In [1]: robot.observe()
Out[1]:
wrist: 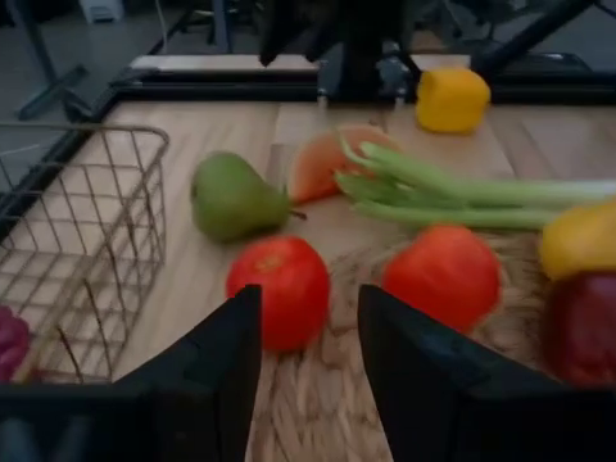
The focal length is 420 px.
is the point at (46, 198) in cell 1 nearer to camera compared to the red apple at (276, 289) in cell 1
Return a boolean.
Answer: False
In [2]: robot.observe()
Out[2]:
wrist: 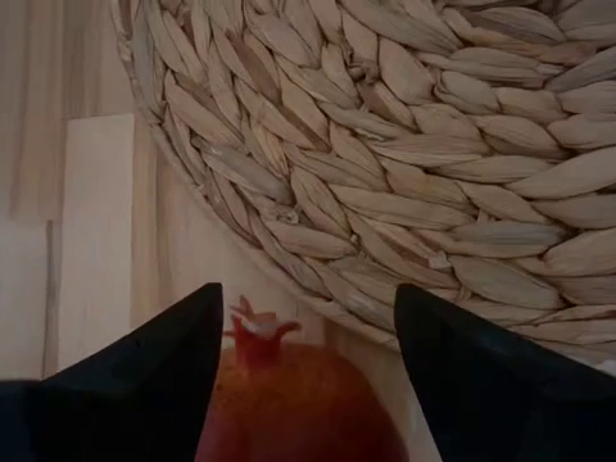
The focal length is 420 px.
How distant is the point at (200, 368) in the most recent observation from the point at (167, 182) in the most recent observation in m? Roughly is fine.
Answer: 0.13 m
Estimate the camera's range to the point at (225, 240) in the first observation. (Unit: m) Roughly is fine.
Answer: 0.38 m
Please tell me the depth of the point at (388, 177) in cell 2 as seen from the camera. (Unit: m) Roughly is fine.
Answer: 0.16 m
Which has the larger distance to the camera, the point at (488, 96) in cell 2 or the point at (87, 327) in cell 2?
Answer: The point at (87, 327) in cell 2
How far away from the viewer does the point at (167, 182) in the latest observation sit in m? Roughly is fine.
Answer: 0.19 m
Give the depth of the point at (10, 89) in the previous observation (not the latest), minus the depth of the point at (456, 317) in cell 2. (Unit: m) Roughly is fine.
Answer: 2.57 m
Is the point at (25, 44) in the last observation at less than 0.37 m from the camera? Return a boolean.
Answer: True
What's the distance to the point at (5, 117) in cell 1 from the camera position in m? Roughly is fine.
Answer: 2.37 m
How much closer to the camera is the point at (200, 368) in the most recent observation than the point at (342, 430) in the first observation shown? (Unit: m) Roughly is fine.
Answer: 0.17 m
